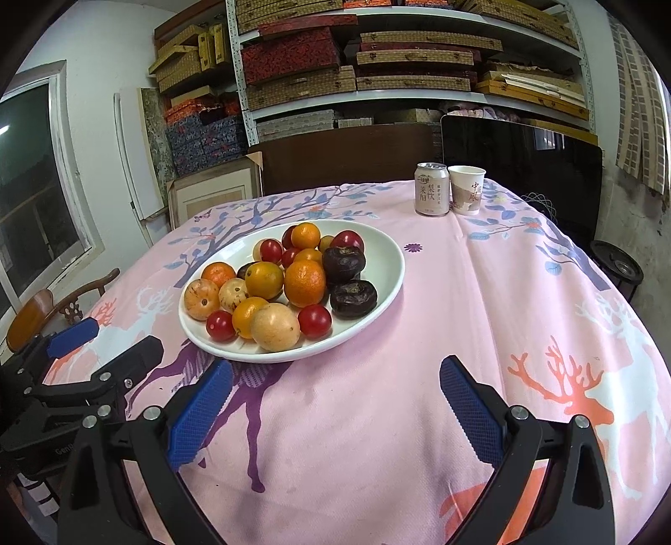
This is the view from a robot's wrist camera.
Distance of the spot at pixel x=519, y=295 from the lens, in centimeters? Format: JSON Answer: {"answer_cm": 22.6}
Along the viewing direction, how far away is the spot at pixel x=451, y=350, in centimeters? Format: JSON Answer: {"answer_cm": 20.0}
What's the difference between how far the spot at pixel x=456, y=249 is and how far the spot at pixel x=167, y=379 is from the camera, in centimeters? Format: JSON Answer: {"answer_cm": 12.1}
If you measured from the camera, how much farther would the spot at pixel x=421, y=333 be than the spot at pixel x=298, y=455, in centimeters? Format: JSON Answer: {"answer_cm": 7.5}
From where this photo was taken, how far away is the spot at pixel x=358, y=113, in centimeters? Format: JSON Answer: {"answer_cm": 108.2}
